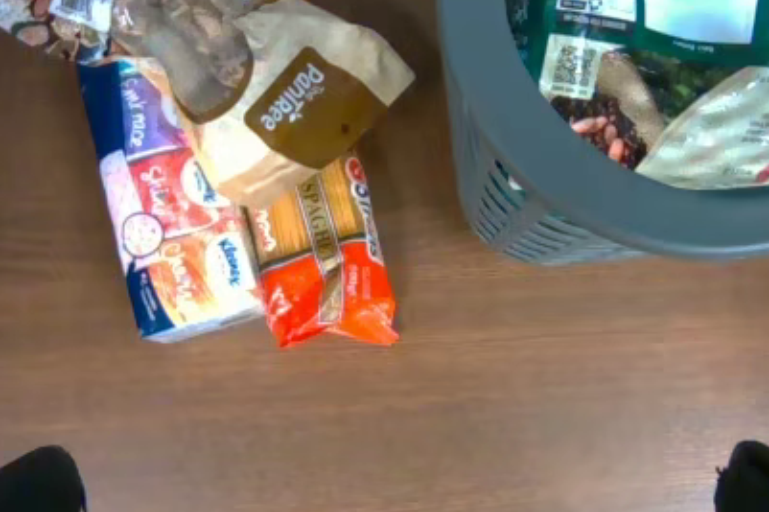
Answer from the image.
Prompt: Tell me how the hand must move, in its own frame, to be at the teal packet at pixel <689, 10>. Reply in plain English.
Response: I'd say 0.147 m to the right, 0.046 m up and 0.294 m forward.

